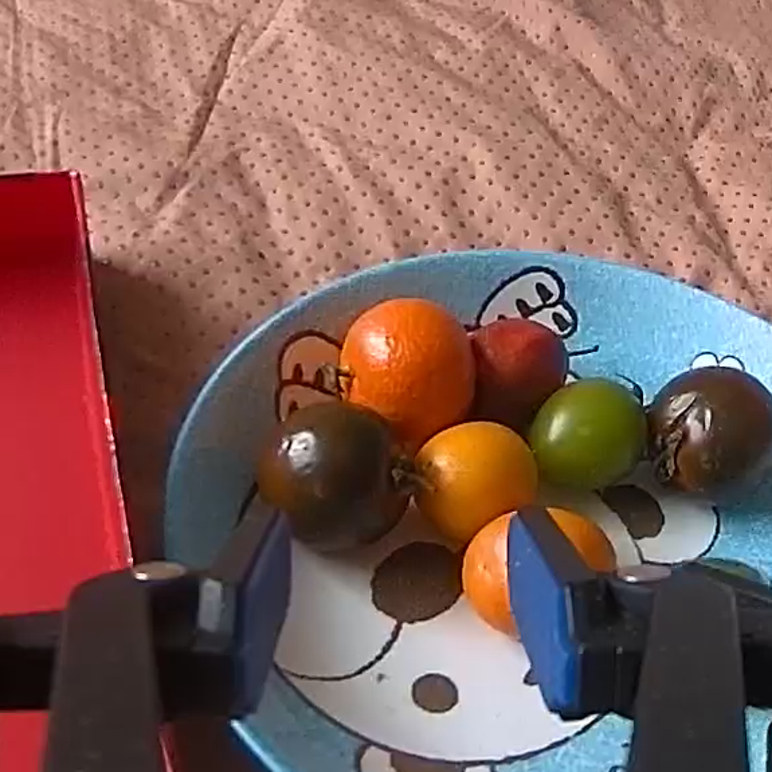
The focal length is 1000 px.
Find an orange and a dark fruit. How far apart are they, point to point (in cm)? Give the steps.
Orange: pixel (407, 367), depth ~ 25.4 cm
Dark fruit: pixel (325, 470), depth ~ 23.1 cm
Gap in the image plane ~ 3.0 cm
Depth gap = 25.4 - 23.1 = 2.3 cm
Distance = sqrt(gap in the image plane**2 + depth gap**2) = sqrt(3.0**2 + 2.3**2) = 3.8 cm
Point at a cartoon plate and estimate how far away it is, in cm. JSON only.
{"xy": [392, 694], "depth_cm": 21.7}
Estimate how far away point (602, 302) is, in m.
0.309
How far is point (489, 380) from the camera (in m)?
0.269
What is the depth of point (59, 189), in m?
0.287
